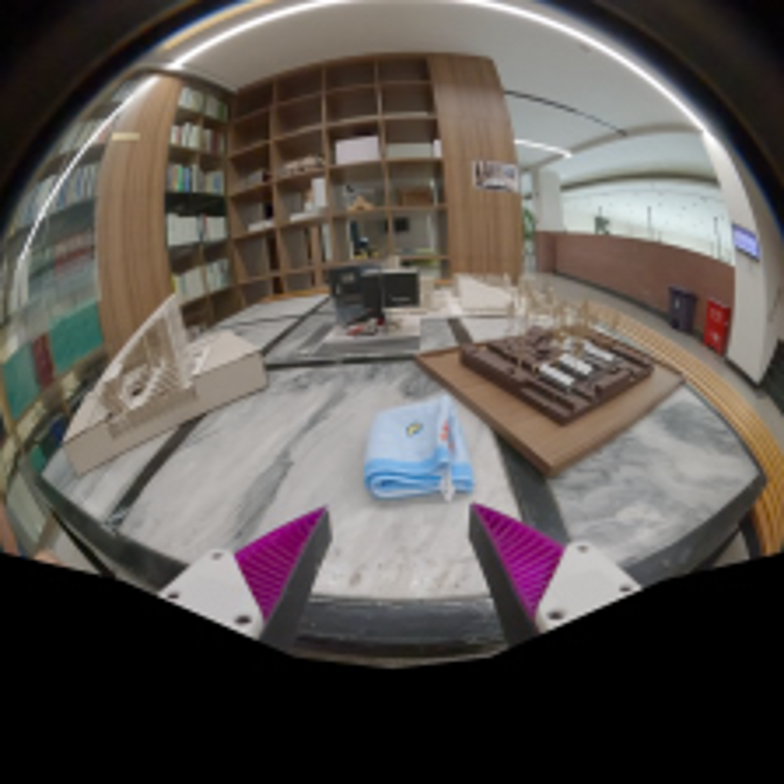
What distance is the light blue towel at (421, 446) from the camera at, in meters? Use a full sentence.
Looking through the camera, the light blue towel at (421, 446) is about 0.371 m away.
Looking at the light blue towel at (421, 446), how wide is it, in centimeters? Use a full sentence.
The width across the light blue towel at (421, 446) works out to 11.6 cm.
